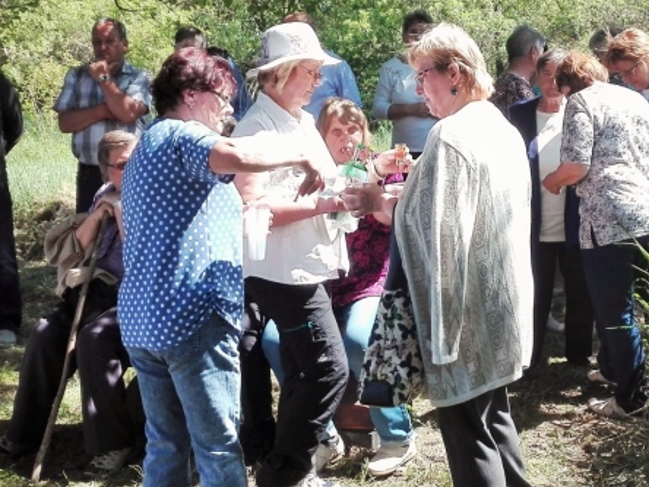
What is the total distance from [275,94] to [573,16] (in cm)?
1880

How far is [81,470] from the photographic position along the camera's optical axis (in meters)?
5.47

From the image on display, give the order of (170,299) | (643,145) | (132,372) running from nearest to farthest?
(170,299)
(643,145)
(132,372)

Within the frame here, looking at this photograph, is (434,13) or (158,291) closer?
(158,291)

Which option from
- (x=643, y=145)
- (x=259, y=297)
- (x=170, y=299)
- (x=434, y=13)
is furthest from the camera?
(x=434, y=13)

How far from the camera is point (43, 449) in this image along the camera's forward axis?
17.7ft

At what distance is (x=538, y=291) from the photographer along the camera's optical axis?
20.7 feet

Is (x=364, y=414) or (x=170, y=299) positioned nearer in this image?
(x=170, y=299)

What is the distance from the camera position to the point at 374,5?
838 inches

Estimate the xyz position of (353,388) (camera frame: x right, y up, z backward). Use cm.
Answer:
(13, -67, -525)

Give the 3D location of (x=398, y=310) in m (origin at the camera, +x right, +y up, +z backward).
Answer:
(0.25, -0.22, -3.79)

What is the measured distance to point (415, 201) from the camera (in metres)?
3.71

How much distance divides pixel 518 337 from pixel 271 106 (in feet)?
4.70

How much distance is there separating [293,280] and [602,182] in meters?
1.77

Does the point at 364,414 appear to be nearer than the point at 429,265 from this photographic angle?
No

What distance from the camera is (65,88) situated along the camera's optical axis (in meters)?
7.79

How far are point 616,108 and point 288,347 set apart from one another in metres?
2.01

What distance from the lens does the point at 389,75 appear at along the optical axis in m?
7.67

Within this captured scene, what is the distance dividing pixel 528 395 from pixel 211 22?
15.0 metres

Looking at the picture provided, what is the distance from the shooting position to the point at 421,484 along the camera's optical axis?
497 cm

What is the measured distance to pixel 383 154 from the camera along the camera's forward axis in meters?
4.59

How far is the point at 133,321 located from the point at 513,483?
156 centimetres

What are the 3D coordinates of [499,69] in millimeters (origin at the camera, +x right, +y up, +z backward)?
(3112, 3099, -20183)
